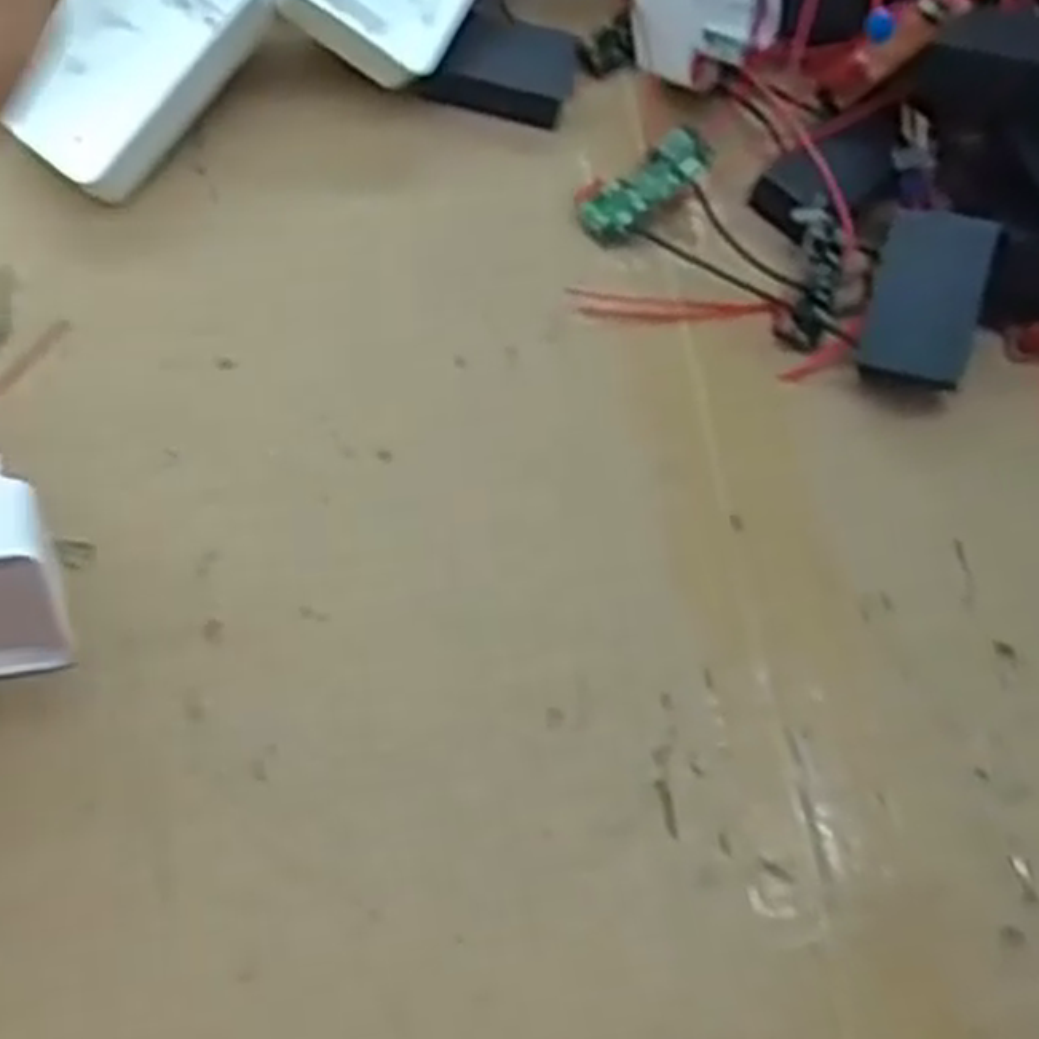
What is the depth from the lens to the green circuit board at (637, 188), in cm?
39.8
